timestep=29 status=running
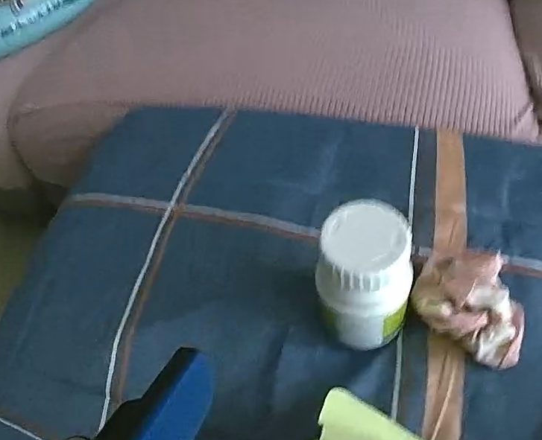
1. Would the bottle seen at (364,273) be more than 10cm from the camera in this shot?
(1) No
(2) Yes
2
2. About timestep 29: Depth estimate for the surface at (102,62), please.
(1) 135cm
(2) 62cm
2
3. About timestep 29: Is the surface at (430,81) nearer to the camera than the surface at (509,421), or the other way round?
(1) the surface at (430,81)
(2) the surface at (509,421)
2
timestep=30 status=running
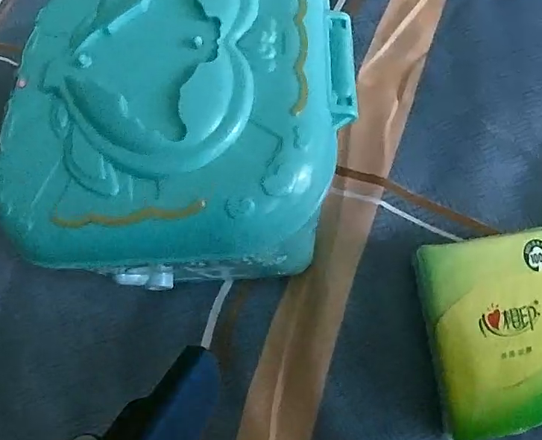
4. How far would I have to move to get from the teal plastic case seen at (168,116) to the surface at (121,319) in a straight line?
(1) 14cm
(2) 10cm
2
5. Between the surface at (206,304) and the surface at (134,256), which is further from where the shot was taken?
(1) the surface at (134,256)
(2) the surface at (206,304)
2
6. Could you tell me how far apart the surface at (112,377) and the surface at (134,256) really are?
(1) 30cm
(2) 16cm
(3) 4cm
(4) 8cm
4
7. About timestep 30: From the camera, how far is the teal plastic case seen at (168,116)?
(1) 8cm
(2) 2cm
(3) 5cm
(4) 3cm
1
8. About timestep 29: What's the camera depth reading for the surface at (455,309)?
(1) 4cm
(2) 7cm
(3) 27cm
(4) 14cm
3
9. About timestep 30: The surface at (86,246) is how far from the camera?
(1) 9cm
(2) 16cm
1
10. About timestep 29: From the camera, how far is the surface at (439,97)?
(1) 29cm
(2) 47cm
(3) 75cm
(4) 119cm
2
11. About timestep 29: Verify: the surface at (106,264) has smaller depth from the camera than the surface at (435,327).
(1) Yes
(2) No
2
